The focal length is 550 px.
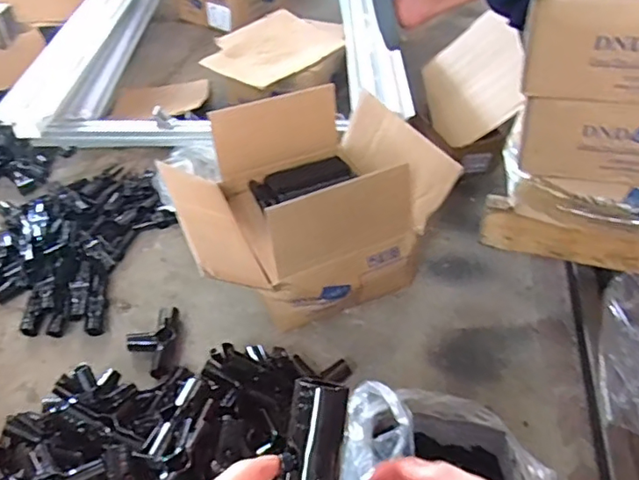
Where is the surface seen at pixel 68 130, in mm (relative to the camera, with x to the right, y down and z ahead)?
(-578, -252, 1254)

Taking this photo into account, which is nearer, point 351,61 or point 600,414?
point 600,414

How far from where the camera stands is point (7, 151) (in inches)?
53.05

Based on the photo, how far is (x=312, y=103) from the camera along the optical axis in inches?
45.17

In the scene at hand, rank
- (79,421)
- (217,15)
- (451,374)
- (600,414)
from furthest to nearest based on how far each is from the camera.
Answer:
(217,15), (451,374), (600,414), (79,421)

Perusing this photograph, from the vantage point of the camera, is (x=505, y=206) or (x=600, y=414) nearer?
(x=600, y=414)

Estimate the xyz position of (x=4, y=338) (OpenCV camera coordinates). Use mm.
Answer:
(-566, 177, 975)

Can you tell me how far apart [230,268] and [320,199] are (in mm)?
195

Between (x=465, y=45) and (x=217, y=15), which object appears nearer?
(x=465, y=45)

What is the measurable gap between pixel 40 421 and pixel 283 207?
489mm

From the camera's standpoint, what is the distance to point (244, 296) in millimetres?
1056

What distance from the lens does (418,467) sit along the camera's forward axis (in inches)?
14.75

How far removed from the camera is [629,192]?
882 millimetres

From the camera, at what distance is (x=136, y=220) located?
1197 mm

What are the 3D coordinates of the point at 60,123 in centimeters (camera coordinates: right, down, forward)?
(-60.1, -27.0, 126.1)

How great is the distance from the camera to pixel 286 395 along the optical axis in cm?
86.7

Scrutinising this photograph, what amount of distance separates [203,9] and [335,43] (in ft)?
2.267

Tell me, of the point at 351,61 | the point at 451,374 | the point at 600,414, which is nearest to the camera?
the point at 600,414

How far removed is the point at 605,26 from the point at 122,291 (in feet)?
2.996

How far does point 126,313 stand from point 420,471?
79.0 cm

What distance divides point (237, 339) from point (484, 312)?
47.8 centimetres

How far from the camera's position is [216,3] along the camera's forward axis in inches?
78.87

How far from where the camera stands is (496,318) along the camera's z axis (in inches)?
42.00
